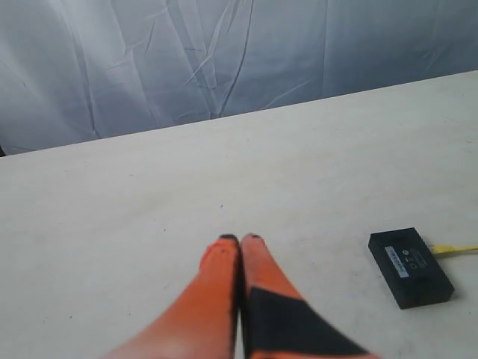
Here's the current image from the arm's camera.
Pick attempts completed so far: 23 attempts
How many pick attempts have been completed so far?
A total of 23 attempts have been completed so far.
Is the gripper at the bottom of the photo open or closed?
It appears closed
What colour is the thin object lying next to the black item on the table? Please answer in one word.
Yellow
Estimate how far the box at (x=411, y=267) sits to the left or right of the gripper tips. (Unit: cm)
18.2 centimetres right.
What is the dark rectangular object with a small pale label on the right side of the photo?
A small black box
